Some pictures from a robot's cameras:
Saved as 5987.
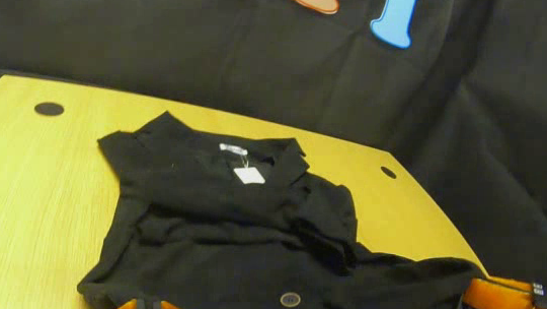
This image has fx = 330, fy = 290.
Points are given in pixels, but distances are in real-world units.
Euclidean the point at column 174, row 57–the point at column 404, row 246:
26.0 inches
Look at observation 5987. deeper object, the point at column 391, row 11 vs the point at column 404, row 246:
the point at column 391, row 11
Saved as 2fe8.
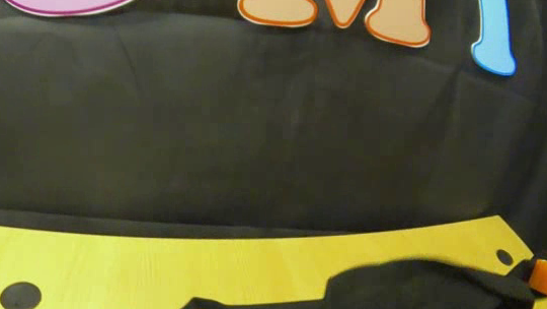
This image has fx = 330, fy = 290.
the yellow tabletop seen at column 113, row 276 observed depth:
13.1 inches
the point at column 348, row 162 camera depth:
20.7 inches
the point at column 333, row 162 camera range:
20.4 inches
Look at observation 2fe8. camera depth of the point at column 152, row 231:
18.0 inches
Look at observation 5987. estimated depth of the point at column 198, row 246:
12.9 inches
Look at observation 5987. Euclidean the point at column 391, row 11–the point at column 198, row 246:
34.0 inches
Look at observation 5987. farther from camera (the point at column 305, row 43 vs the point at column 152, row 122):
the point at column 305, row 43
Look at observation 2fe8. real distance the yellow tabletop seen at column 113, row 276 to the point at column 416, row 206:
22.7 inches
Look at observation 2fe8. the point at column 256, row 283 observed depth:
15.1 inches
